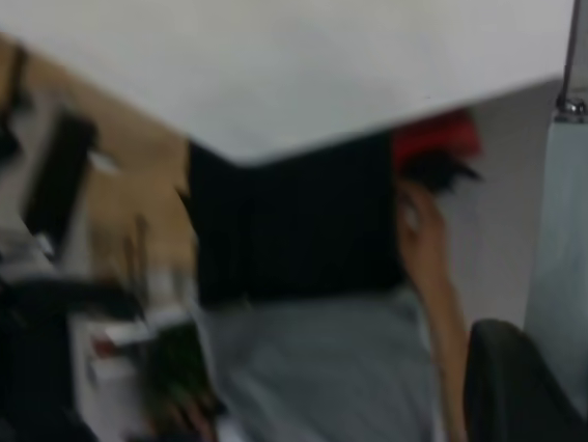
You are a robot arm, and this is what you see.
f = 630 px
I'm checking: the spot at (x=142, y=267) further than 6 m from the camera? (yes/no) no
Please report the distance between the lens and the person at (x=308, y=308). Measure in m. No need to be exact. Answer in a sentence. I'd say 0.92 m.
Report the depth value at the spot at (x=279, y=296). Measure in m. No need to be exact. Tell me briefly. Depth: 0.93 m.
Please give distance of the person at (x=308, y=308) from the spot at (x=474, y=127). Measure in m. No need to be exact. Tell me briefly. 0.78 m
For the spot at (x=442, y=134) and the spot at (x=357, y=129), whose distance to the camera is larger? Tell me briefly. Farther: the spot at (x=442, y=134)
